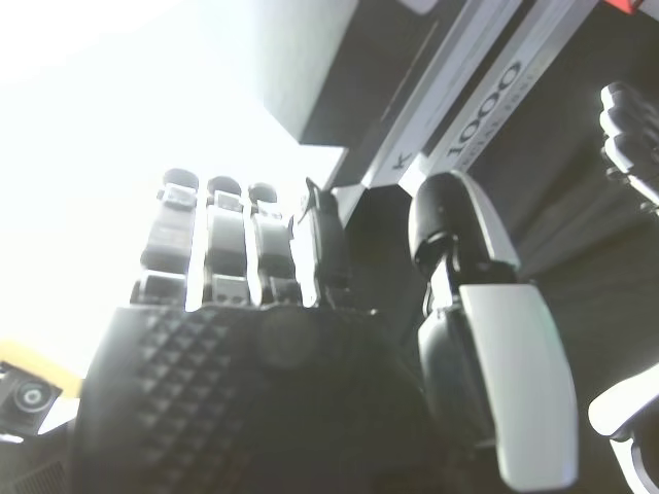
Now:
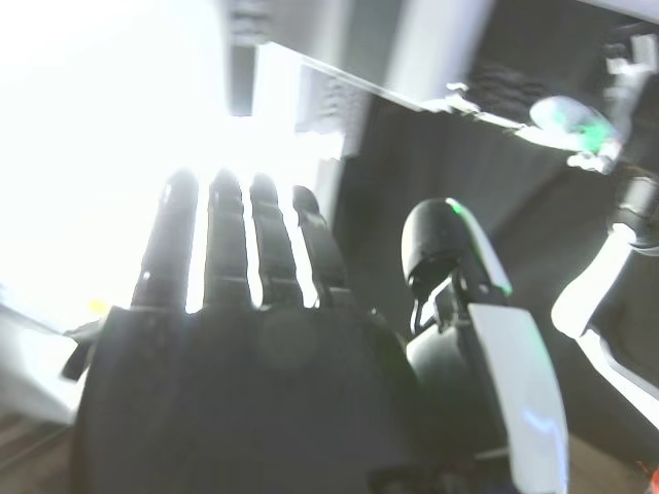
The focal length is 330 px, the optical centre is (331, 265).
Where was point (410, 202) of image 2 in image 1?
hidden
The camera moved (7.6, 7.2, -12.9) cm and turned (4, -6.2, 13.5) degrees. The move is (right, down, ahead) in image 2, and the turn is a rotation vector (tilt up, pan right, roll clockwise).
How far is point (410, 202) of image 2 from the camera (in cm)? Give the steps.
Same point in image 1: hidden, so can't triangulate
Depth ≈ 88.5 cm
